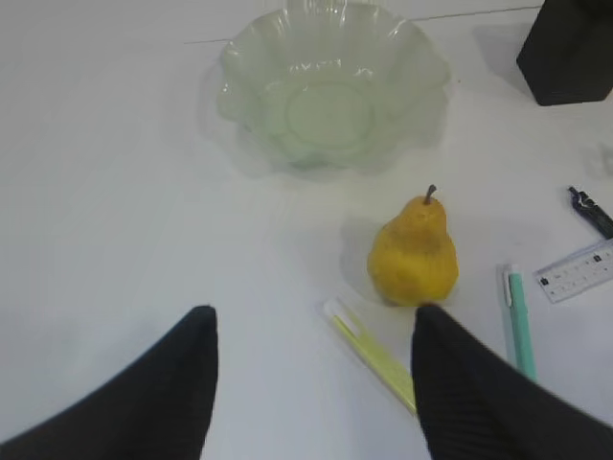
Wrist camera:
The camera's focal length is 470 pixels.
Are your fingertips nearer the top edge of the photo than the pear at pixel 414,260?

No.

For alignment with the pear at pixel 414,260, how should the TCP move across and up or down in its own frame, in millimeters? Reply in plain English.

The sideways and vertical offset from the gripper's axis to the pear at pixel 414,260 is 73 millimeters to the right and 77 millimeters down.

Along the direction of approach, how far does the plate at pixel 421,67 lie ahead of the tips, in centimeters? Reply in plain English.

Counting only the direction the gripper points, the plate at pixel 421,67 is ahead of the jaw tips by 38.4 centimeters.

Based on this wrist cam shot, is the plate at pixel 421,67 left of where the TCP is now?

No

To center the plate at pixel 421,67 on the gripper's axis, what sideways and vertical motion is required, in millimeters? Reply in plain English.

To center the plate at pixel 421,67 on the tool axis, the gripper moves 108 millimeters to the right and 41 millimeters up.

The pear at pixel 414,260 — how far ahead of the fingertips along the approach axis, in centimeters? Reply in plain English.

Along the tool axis, the pear at pixel 414,260 sits beyond the tool tip by 20.0 centimeters.

